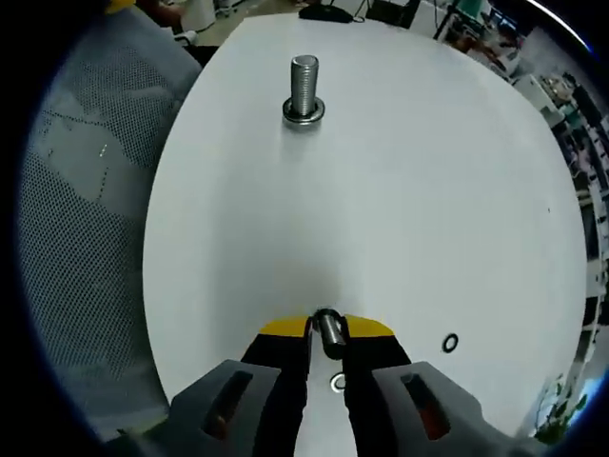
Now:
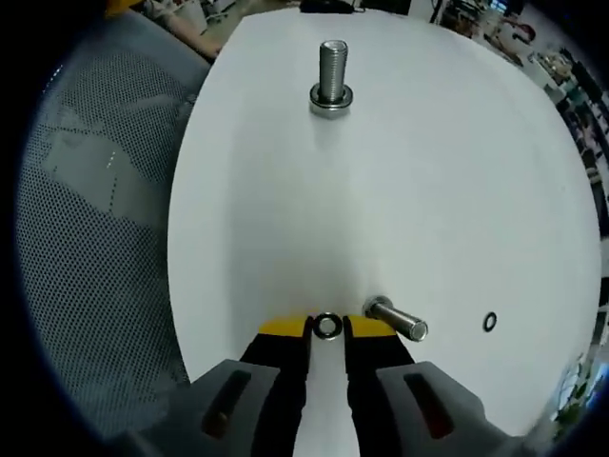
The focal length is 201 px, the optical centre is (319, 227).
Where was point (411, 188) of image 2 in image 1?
[372, 206]
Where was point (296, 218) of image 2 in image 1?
[255, 226]
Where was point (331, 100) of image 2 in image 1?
[303, 114]
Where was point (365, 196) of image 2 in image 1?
[323, 210]
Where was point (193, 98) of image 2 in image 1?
[182, 98]
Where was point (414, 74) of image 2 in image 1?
[398, 90]
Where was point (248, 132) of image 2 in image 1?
[224, 140]
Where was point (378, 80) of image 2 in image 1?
[358, 94]
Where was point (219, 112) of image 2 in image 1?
[202, 117]
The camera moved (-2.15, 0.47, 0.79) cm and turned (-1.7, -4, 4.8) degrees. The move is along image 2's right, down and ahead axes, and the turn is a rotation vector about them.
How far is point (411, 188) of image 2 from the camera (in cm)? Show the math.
Match in image 1: (372, 206)
Lens distortion: too large to triangulate
Depth by eye ~ 14.5 cm
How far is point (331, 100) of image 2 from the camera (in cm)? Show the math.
Match in image 1: (303, 114)
Lens distortion: too large to triangulate
Depth by eye ~ 14.2 cm
